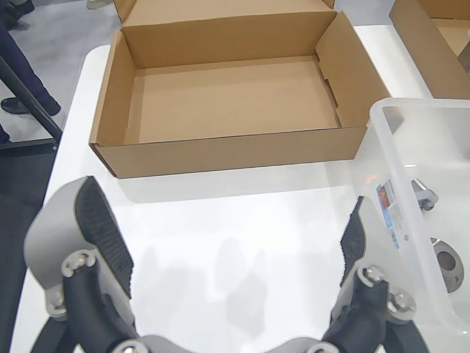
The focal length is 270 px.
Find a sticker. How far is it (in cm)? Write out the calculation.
Position in the image: (386, 194)
Opposite edges: (383, 185), (400, 238)
Apparent size = sqrt((400 - 383)^2 + (238 - 185)^2) = 56 px
Physical size ≈ 4.9 cm
Depth = focal length * physical size / apparent size = 270 * 4.9 / 56 = 23.6 cm
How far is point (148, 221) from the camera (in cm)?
29.3
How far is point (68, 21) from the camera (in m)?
1.447
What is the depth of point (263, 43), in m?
0.396
